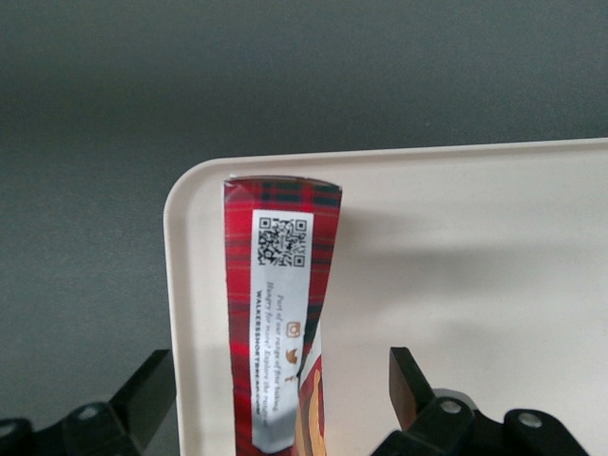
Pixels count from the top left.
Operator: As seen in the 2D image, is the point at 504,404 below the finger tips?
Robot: Yes.
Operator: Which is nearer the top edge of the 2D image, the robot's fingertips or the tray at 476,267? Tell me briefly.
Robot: The tray at 476,267 is nearer the top of the 2D image than the robot's fingertips.
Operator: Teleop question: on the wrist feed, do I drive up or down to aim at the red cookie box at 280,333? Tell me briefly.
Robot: The gripper should go up.
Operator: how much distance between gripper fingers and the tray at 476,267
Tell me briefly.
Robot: I estimate 13.7 centimetres.
